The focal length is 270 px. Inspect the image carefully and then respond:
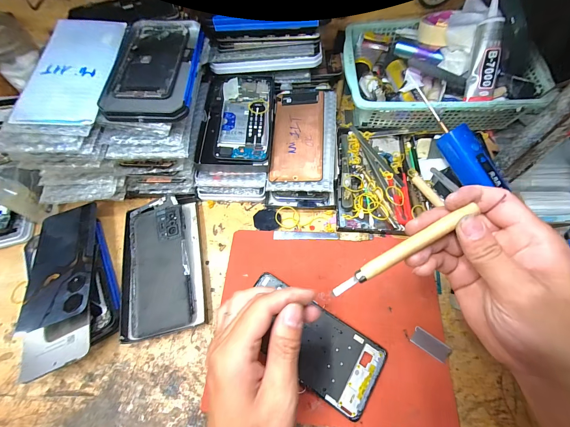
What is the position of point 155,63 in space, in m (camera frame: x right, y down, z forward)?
(-0.157, -0.182, 0.322)

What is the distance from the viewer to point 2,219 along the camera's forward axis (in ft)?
1.18

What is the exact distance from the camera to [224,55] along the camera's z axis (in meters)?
0.39

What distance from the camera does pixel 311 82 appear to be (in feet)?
1.44

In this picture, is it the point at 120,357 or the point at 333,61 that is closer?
the point at 120,357

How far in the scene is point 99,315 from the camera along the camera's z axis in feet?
0.98

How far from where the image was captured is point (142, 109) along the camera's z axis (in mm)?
283

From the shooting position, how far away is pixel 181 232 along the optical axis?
35.3 cm

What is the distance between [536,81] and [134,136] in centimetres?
52.4

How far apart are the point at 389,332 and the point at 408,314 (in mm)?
30

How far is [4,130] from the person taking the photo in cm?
26.6

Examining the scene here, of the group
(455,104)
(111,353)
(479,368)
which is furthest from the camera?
(455,104)

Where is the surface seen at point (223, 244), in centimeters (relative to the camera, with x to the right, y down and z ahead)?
(-8.3, 4.2, 35.7)

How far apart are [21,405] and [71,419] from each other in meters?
0.06

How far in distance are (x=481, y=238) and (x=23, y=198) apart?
0.50m

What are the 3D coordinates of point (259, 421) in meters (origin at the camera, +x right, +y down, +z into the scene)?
(-0.016, 0.135, 0.172)

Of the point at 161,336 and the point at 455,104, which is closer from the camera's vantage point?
the point at 161,336

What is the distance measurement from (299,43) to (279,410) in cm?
43.1

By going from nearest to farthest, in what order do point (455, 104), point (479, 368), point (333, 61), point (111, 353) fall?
point (479, 368)
point (111, 353)
point (455, 104)
point (333, 61)

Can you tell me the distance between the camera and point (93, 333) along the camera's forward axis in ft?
0.94

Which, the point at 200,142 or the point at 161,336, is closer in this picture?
the point at 161,336

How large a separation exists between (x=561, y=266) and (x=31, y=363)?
0.46m

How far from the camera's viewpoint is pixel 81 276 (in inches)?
11.99
